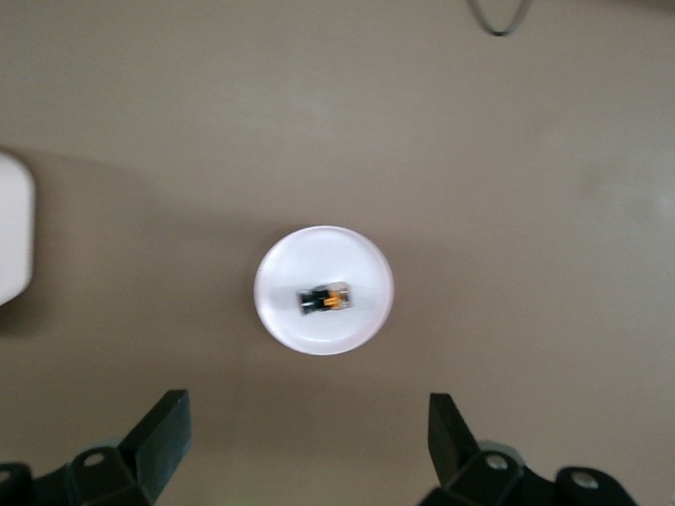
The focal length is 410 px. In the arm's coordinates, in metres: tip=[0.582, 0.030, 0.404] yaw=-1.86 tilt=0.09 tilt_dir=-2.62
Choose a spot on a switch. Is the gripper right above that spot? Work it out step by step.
Switch: at (325, 299)
Where the gripper would land: (310, 247)
Error right in the picture ≈ 0.019 m
Error up in the picture ≈ -0.066 m
Picture right, in the arm's axes = (cos(yaw), sin(yaw)) = (cos(-1.86), sin(-1.86)) = (-0.285, -0.958)
Picture up, in the arm's axes = (-sin(yaw), cos(yaw)) = (0.958, -0.285)
Move = error right × picture right + error up × picture up = 0.019 × (-0.285, -0.958) + (-0.066) × (0.958, -0.285) = (-0.069, 0.001) m
New position = tip + move = (0.582, 0.030) + (-0.069, 0.001) = (0.513, 0.031) m
Length of the move = √((-0.069)² + 0.001²) = 0.069 m
Lined up (within 0.02 m)? 0.069 ≥ 0.02, so no
